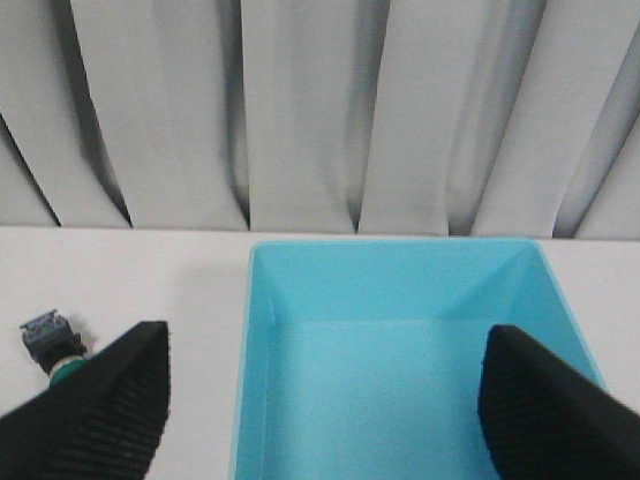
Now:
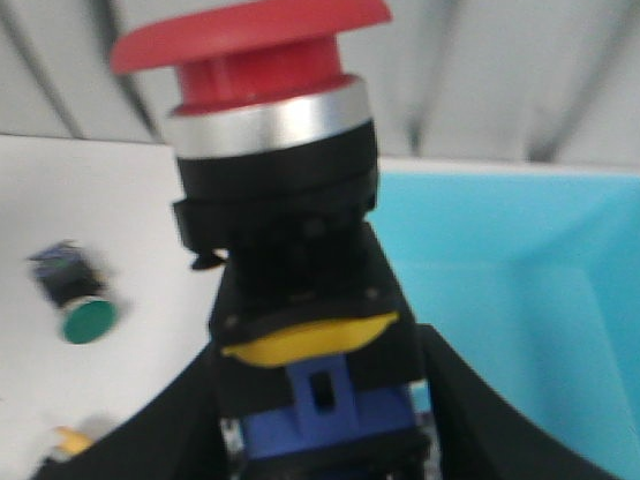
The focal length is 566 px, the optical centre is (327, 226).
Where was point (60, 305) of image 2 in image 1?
[48, 369]
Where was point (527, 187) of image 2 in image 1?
[441, 249]
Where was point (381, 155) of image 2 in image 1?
[327, 232]
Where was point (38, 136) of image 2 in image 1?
[23, 225]
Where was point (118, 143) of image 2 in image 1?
[96, 229]
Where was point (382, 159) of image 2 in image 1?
[329, 236]
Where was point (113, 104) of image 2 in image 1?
[95, 194]
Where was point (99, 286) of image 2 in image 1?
[82, 351]
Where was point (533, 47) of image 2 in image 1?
[440, 142]
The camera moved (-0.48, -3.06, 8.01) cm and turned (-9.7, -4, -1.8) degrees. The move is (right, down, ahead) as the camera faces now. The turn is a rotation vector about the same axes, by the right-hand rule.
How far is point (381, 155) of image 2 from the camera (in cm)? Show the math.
In image 1: (327, 232)
Lens distortion: small
Without the rotation = (327, 232) rotated by (9.7, 4, 1.8) degrees = (368, 136)
Disparity in y = 136 − 155 = -19 px
Pixels from centre = 136 − 226 = -90 px
Depth = (focal length × move down − pixels from centre × move ahead) / disparity = (566 × (-3.06) − (-90) × 8.01) / (-19) = (-1731.96 − (-720.9)) / (-19) = -1011.06 / (-19) = 53.2 cm
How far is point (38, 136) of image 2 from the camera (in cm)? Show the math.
In image 1: (23, 225)
Lens distortion: small
Without the rotation = (23, 225) rotated by (9.7, 4, 1.8) degrees = (70, 121)
Disparity in x = 70 − 38 = 32 px
Pixels from centre = 70 − 327 = -257 px
Depth = (focal length × move right − pixels from centre × move ahead) / disparity = (566 × (-0.48) − (-257) × 8.01) / 32 = (-271.68 − (-2058.57)) / 32 = 1786.89 / 32 = 55.8 cm
